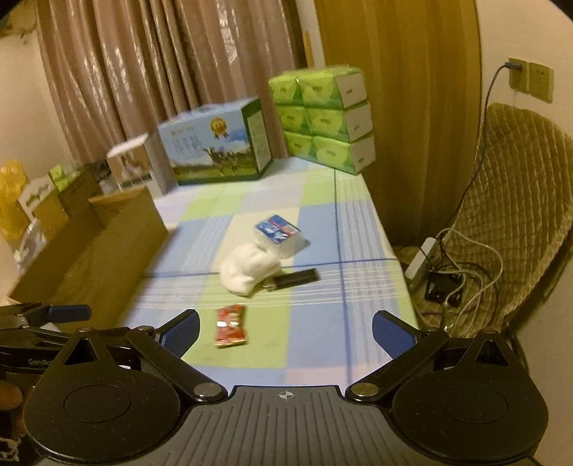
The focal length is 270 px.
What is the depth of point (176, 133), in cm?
64.7
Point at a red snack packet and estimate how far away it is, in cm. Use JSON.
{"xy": [231, 334], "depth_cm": 34.2}
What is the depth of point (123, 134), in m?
1.45
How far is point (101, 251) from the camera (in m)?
0.37
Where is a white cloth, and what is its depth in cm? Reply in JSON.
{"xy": [249, 264], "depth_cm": 38.9}
